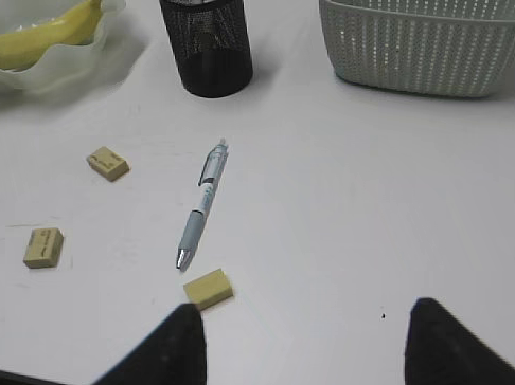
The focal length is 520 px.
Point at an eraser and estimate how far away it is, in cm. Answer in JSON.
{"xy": [46, 243], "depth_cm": 39.4}
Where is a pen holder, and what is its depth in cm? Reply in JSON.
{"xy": [208, 31], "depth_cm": 46.1}
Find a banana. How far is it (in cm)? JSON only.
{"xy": [17, 50], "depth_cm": 48.1}
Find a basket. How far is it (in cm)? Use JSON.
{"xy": [455, 48], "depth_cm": 44.4}
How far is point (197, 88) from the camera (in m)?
0.50
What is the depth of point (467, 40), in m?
0.44
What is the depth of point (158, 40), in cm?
56.5
